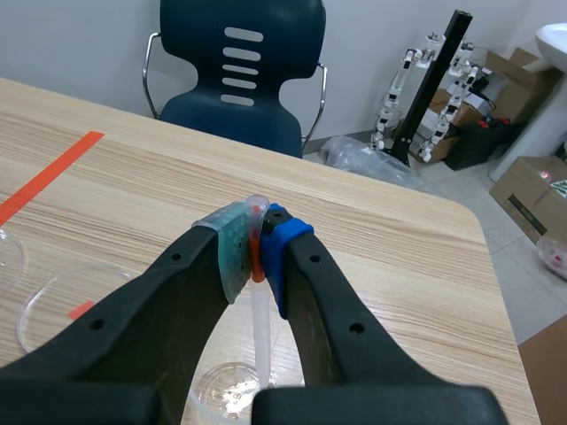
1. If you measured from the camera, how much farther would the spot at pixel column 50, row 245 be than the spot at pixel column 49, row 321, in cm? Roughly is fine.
5 centimeters
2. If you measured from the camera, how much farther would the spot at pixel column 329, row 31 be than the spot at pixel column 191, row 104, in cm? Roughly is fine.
25 centimeters
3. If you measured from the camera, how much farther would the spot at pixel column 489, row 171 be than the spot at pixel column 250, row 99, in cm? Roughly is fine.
80 centimeters
